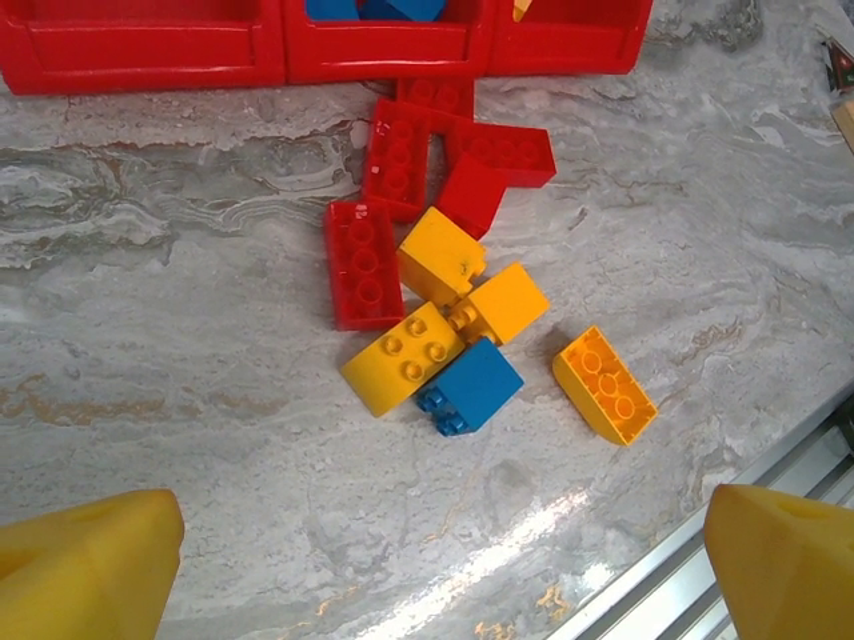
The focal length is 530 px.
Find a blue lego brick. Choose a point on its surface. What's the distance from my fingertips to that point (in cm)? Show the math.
Where the fingertips would meet: pixel (440, 517), depth: about 9.3 cm
Blue lego brick: pixel (467, 394), depth: about 25.5 cm
Forward = object depth - fingertip depth = 25.5 - 9.3 = 16.2 cm
Right of the fingertips: about 1.5 cm
Down from the fingertips: about 0.1 cm
Straight-line distance = sqrt(forward^2 + right^2 + down^2) = sqrt(16.2^2 + 1.5^2 + 0.1^2) = 16.3 cm
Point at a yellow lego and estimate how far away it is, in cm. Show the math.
Position in the image: (601, 386)
Opposite edges: (569, 344), (637, 435)
Size in pixels = sqrt((637 - 569)^2 + (435 - 344)^2) = 114 px
Actual size: about 6.3 cm
Distance = focal length * actual size / size in pixels = 530 * 6.3 / 114 = 29.3 cm
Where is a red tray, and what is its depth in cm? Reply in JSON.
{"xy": [324, 52], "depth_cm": 27.0}
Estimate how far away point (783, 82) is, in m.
0.478
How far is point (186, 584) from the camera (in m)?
0.221
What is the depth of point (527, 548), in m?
0.277
